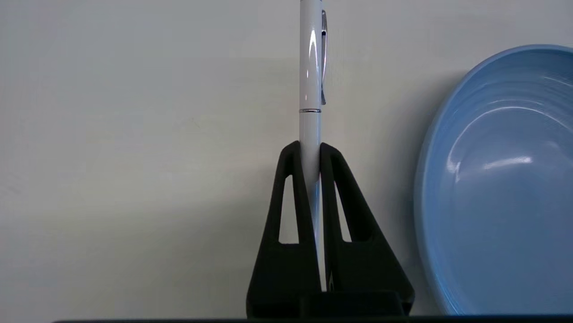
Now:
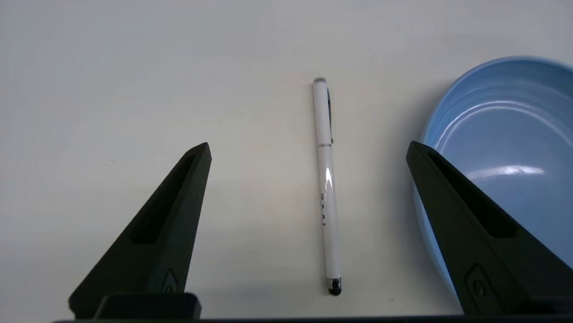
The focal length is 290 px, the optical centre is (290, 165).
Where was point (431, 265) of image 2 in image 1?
[438, 292]
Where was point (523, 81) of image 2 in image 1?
[538, 75]
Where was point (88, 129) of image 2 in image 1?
out of view
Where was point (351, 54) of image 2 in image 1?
[342, 42]
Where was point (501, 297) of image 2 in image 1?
on the gripper
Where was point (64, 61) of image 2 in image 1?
out of view
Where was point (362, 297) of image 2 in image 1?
out of view
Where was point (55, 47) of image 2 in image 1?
out of view
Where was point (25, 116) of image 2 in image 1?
out of view
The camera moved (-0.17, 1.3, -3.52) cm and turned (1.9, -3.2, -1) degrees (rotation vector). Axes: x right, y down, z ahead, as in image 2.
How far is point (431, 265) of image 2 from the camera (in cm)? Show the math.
In image 1: (438, 292)
Lens distortion: small
Without the rotation = (438, 292) rotated by (-1.9, 3.2, 1) degrees = (459, 311)
Disparity in y = 311 − 265 = 46 px
Pixels from centre = 311 − 165 = 146 px
Depth = (focal length × move down − pixels from centre × move ahead) ÷ disparity = (290 × 1.3 − 146 × (-3.52)) ÷ 46 = (377 − (-513.92)) ÷ 46 = 890.92 ÷ 46 = 19.4 cm
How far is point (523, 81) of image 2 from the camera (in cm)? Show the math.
In image 1: (538, 75)
Lens distortion: small
Without the rotation = (538, 75) rotated by (-1.9, 3.2, 1) degrees = (566, 86)
Disparity in x = 566 − 523 = 43 px
Pixels from centre = 566 − 290 = 276 px
Depth = (focal length × move right − pixels from centre × move ahead) ÷ disparity = (290 × (-0.17) − 276 × (-3.52)) ÷ 43 = (-49.3 − (-971.52)) ÷ 43 = 922.22 ÷ 43 = 21.4 cm
